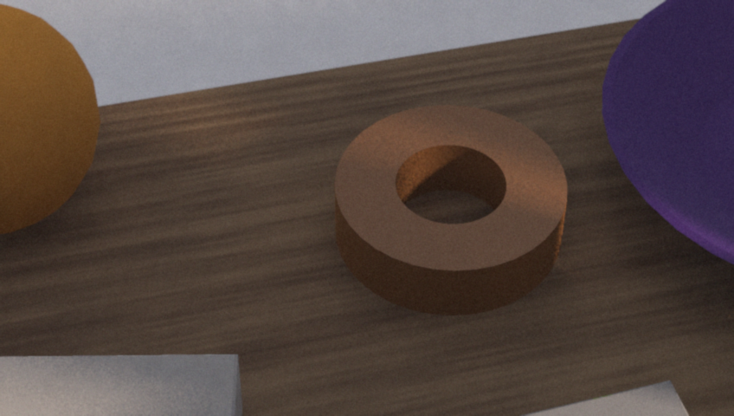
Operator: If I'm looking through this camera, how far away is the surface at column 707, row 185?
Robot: Approx. 472 mm.
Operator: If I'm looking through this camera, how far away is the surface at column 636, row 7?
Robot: Approx. 1690 mm.
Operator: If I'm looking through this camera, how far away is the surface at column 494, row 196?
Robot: Approx. 467 mm.
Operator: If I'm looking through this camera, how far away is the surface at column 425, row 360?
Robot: Approx. 431 mm.
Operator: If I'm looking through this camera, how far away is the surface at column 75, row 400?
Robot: Approx. 391 mm.
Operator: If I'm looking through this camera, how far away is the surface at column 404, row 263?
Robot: Approx. 431 mm.
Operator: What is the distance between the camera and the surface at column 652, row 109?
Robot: Approx. 482 mm.
